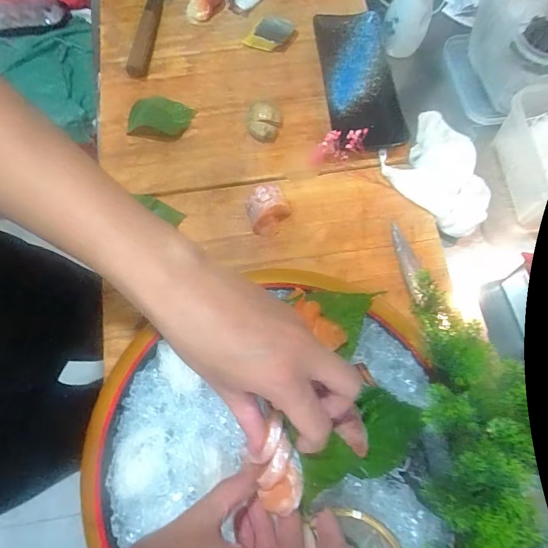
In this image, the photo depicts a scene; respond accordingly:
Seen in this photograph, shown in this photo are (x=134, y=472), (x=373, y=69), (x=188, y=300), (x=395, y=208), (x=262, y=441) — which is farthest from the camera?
(x=373, y=69)

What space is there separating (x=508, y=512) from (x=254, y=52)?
0.56m

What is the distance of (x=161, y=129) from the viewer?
490mm

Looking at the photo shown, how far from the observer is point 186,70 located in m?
0.53

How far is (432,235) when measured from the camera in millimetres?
450

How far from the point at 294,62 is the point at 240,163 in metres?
0.17

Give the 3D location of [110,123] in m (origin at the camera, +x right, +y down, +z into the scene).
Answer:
(-0.206, -0.190, 0.501)

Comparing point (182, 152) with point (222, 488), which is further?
point (182, 152)

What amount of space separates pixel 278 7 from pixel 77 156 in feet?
1.48

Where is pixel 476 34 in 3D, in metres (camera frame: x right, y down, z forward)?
(0.284, -0.334, 0.555)

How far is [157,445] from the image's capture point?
12.44 inches

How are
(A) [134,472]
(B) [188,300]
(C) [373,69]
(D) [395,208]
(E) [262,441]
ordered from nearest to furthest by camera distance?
(B) [188,300] → (E) [262,441] → (A) [134,472] → (D) [395,208] → (C) [373,69]

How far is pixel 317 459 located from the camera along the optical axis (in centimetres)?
28.2

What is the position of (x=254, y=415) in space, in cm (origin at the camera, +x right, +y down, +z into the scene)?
(-1.3, 9.6, 26.9)

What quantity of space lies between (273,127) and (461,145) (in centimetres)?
23.1

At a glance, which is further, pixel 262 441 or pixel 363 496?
pixel 363 496

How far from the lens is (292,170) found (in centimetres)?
47.5

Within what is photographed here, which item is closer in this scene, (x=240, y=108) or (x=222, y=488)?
(x=222, y=488)

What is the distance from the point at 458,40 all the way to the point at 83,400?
0.82 metres

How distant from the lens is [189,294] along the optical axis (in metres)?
0.24

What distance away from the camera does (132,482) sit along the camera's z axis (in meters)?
0.30

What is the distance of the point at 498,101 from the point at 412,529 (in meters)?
0.52

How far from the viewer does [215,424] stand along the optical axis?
0.33 meters
